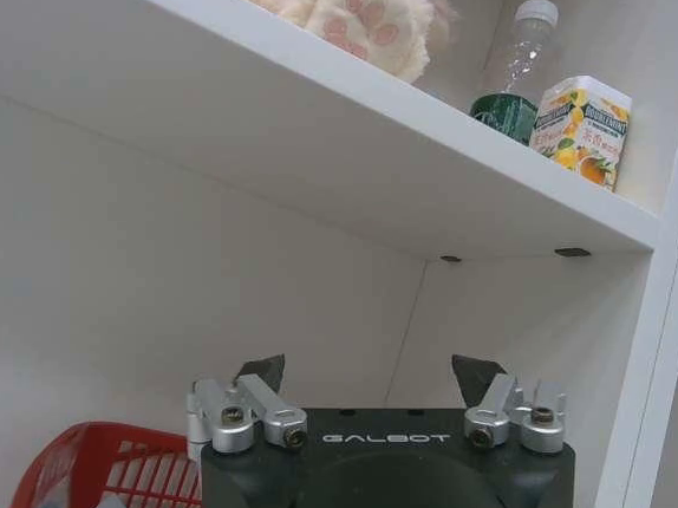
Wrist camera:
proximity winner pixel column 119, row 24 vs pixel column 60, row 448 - Pixel column 119, row 24
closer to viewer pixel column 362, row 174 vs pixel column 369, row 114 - Pixel column 369, row 114
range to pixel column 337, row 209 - 0.36 m
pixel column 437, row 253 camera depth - 0.41 m
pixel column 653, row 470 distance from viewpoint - 0.23 m
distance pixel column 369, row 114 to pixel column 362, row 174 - 0.08 m
